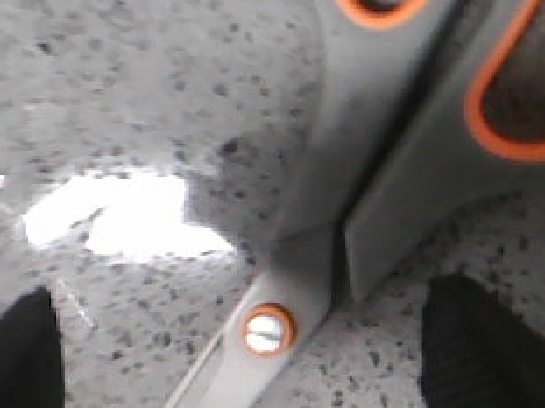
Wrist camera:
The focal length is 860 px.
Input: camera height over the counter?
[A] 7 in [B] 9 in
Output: A
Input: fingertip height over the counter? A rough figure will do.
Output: 2 in
